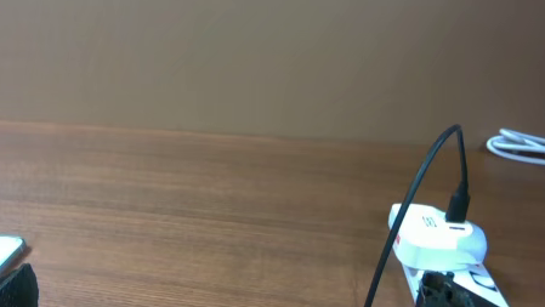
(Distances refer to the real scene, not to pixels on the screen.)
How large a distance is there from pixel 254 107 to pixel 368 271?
330 millimetres

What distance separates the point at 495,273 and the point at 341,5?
37.6cm

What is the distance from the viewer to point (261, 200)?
47.3 cm

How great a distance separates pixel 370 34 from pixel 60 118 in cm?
52.2

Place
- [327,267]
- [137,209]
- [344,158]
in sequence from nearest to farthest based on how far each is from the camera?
[327,267]
[137,209]
[344,158]

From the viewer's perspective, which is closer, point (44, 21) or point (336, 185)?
point (336, 185)

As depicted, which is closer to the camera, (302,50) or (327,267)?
(327,267)

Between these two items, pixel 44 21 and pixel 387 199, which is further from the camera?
pixel 44 21

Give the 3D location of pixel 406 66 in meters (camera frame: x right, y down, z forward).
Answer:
(0.193, -0.128, 0.597)

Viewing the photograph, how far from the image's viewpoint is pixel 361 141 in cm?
65.1

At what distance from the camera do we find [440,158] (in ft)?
2.011

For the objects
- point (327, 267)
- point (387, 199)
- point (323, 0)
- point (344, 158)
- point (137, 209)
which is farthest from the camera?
point (344, 158)

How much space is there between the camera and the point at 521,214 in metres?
0.488

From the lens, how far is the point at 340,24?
0.569 metres

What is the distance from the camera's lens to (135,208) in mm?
440

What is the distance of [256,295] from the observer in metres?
0.341

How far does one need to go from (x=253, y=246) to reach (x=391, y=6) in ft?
1.257

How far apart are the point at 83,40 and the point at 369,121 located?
46.7 centimetres

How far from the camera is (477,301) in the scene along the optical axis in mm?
81

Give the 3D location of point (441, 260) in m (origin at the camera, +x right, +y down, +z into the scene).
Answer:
(0.136, 0.087, 0.339)

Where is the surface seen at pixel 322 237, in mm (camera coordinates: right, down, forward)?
(50, 87, 422)

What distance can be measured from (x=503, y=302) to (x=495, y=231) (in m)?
0.137

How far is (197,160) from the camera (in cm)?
55.5
